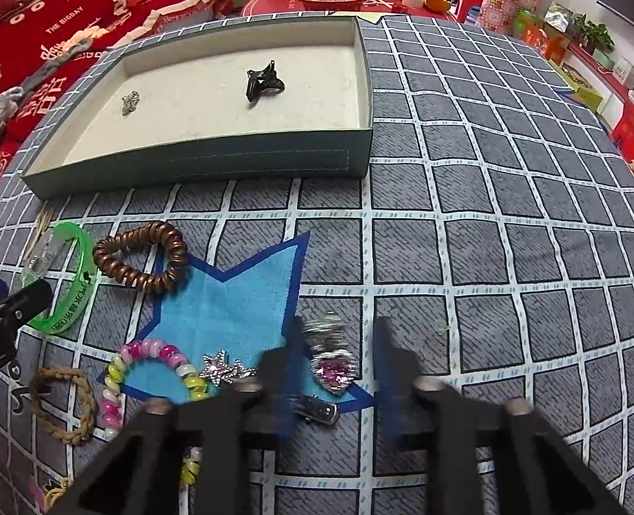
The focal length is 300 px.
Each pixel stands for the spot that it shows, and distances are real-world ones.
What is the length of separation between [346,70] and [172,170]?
0.17m

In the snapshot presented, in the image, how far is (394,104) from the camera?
0.21 meters

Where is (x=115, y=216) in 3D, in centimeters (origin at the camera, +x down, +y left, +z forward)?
(-2.6, 13.6, 17.1)

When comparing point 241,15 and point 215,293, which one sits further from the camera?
point 241,15

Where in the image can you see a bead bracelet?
(146, 373)

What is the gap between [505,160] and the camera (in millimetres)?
176

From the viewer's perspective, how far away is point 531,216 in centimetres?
15.2

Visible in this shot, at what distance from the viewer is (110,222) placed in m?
0.17

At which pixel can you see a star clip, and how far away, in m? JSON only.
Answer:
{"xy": [223, 368], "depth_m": 0.120}

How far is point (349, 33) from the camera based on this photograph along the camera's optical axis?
0.827 ft

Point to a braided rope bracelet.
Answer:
[63, 403]

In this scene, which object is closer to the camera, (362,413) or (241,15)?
(362,413)

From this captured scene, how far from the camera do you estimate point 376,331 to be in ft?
0.37

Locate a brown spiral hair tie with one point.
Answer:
(142, 259)

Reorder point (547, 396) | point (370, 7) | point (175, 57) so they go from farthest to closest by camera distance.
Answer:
point (370, 7) > point (175, 57) > point (547, 396)

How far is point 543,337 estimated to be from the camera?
0.12 metres

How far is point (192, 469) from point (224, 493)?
78mm

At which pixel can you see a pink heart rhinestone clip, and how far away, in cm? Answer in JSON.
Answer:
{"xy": [332, 365], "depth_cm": 11.8}

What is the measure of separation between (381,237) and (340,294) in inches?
1.48

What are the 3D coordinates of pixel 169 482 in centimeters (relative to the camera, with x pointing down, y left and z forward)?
(5.3, 3.6, 5.1)

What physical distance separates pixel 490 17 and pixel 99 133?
2.58 metres

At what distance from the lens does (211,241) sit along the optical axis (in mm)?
154
